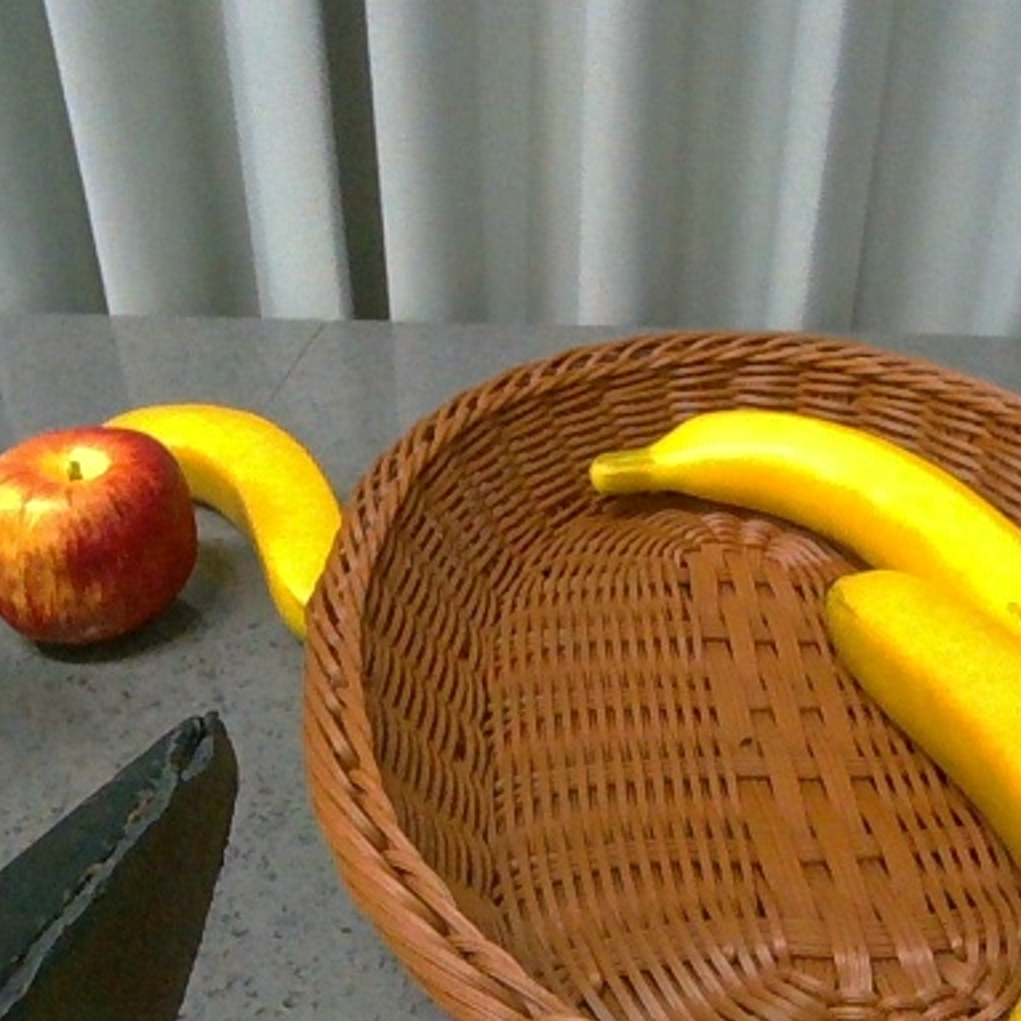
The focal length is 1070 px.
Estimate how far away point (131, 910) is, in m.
0.080
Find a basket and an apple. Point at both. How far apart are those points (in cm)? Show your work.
Basket: at (617, 806), depth ≈ 28.8 cm
Apple: at (83, 510), depth ≈ 33.8 cm
Difference in the image plane ≈ 18.5 cm
Depth difference = 33.8 - 28.8 = 5.0 cm
Straight-line distance = √(difference in the image plane² + depth difference²) = √(18.5² + 5.0²) = 19.2 cm
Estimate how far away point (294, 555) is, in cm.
35.9
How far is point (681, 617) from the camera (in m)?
0.362
